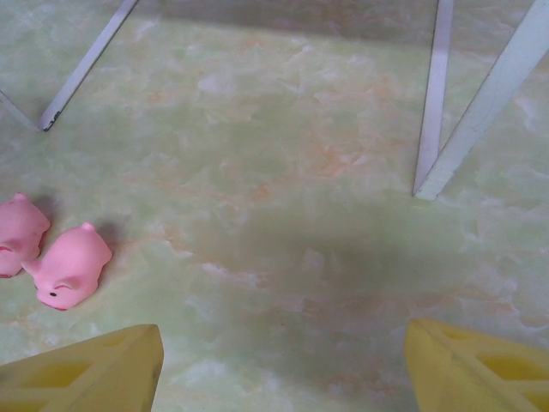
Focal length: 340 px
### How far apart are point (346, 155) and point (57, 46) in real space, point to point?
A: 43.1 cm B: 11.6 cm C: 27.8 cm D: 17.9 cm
C

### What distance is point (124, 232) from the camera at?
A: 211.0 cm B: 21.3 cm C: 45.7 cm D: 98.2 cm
B

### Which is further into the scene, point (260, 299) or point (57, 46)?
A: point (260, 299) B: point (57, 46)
B

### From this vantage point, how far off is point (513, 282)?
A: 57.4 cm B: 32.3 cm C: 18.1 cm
C

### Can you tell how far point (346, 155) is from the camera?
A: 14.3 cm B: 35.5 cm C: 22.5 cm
C

